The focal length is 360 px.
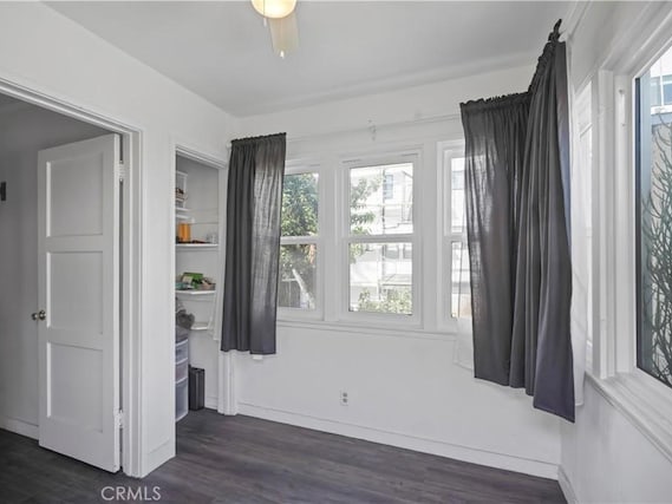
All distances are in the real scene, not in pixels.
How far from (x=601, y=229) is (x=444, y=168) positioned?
46.2 inches

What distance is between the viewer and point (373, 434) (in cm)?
266

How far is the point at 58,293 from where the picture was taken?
239 cm

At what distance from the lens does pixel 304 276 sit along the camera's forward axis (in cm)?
301

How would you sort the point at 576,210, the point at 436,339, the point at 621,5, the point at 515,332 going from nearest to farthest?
the point at 621,5
the point at 576,210
the point at 515,332
the point at 436,339

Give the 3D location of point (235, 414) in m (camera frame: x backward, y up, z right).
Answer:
(-3.06, -1.40, -0.87)

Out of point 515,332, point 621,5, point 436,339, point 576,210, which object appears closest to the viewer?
point 621,5

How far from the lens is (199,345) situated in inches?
128

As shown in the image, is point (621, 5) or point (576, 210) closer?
point (621, 5)

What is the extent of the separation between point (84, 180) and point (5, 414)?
2.03m

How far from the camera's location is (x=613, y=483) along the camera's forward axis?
148 centimetres

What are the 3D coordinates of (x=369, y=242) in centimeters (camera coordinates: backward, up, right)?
(-279, 7, 25)

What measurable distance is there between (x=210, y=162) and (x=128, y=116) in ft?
2.70

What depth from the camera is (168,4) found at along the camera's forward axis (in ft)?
5.61

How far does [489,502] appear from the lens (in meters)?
2.02

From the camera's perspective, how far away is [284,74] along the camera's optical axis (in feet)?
7.96

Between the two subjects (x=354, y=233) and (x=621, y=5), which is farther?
(x=354, y=233)

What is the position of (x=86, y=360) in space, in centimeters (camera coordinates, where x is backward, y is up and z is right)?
(-229, -71, -164)

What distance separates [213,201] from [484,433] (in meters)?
2.81

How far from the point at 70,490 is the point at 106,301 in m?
1.09

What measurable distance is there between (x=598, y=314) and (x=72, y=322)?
3000 mm

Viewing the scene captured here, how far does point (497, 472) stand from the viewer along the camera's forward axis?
2311mm

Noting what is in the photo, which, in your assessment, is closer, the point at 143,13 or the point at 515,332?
the point at 143,13
